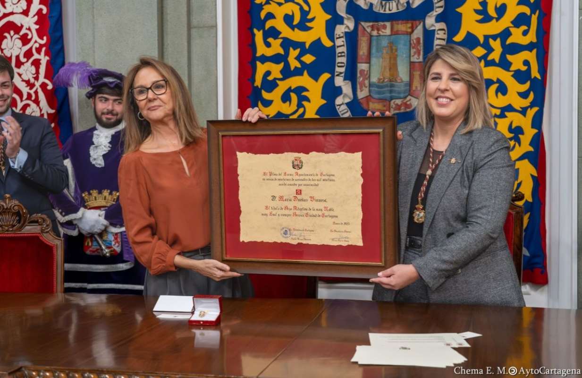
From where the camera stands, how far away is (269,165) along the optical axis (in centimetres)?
239

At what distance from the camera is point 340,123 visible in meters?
2.31

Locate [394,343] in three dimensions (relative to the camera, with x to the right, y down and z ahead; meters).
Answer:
(0.29, 0.43, 1.73)

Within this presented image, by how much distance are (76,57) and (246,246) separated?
7.44ft

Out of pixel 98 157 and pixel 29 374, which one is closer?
pixel 29 374

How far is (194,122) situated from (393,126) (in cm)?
90

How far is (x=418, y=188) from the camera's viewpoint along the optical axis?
7.75ft

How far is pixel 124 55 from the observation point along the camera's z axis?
3824 millimetres

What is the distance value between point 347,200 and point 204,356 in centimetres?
88

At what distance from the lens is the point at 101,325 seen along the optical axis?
1992 mm

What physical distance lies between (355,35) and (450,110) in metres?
1.54

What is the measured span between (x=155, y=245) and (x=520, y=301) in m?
1.41

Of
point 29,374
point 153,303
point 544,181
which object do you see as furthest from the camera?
point 544,181

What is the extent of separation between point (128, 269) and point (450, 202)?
2170 millimetres

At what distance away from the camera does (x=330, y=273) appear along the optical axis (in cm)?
228

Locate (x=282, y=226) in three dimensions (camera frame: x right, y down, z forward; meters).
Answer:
(-0.03, 0.14, 2.36)

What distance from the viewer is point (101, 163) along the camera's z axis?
369cm

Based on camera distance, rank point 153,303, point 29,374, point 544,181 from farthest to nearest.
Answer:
1. point 544,181
2. point 153,303
3. point 29,374

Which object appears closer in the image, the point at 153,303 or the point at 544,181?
the point at 153,303

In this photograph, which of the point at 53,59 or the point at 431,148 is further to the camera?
the point at 53,59

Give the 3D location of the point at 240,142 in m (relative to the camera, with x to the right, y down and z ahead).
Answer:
(-0.20, -0.18, 2.43)

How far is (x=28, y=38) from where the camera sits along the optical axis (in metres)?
3.96

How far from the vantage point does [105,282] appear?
3748 mm
